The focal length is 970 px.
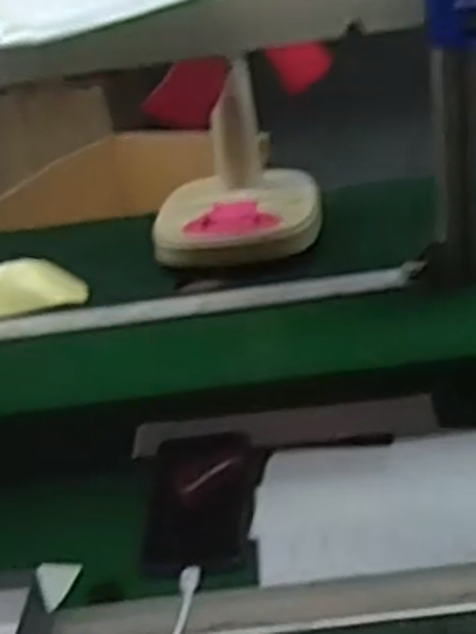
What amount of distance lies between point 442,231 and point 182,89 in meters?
0.331

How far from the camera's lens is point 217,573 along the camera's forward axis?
64.3 cm

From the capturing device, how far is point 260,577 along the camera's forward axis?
63.9cm

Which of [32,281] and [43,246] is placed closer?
[32,281]

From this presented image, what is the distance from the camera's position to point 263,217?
107.7 cm

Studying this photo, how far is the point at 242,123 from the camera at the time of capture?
115.3 centimetres

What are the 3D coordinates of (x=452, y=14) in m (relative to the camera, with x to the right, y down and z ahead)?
(0.098, -0.139, 0.440)

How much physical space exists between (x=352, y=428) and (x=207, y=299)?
29.5 centimetres

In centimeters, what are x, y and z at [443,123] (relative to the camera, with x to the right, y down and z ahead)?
(19.6, -18.5, 91.6)

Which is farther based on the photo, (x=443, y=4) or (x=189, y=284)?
(x=189, y=284)

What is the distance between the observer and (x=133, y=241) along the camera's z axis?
1.177m

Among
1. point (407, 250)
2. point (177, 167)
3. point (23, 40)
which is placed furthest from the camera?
point (177, 167)

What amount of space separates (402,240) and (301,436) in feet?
1.176

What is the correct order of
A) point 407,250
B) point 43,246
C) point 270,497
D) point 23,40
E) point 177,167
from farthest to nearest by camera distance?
point 177,167 → point 43,246 → point 407,250 → point 270,497 → point 23,40

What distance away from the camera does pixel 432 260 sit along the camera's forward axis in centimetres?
96.2

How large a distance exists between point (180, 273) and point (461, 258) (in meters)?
0.315

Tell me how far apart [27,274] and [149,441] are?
34.4cm

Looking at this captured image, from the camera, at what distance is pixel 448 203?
0.937 m

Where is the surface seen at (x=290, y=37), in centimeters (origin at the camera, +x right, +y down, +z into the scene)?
(2.6, -13.9, 47.6)

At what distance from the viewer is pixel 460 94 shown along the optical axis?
0.904 m

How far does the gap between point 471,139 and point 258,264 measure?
0.274 metres

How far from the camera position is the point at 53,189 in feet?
7.254

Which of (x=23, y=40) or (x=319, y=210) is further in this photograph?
(x=319, y=210)
